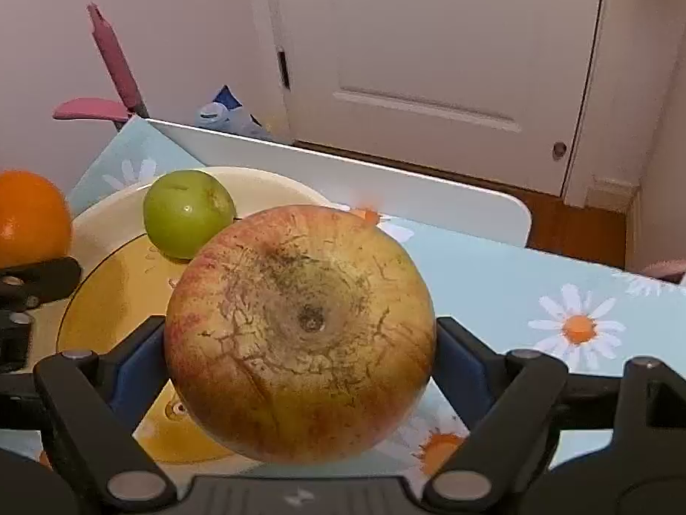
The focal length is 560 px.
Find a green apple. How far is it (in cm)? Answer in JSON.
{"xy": [188, 213], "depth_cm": 30.2}
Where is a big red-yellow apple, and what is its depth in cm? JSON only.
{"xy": [300, 332], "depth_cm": 11.2}
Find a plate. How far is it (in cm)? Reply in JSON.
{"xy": [112, 220], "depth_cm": 34.0}
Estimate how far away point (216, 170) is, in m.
0.35
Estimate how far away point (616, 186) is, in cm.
121.9
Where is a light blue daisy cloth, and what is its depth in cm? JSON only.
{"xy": [660, 332], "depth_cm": 25.2}
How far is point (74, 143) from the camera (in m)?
0.93
